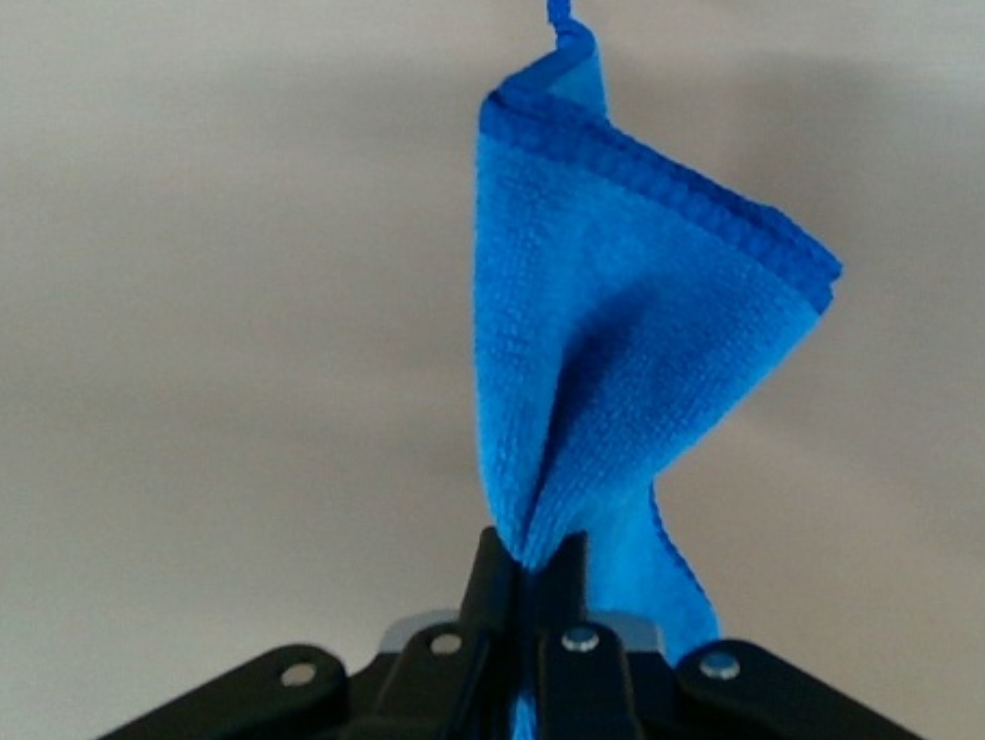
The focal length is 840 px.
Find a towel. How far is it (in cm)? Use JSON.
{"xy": [638, 291], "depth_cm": 14.0}
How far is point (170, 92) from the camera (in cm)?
38.2
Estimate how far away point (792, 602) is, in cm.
35.1
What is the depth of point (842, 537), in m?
0.34
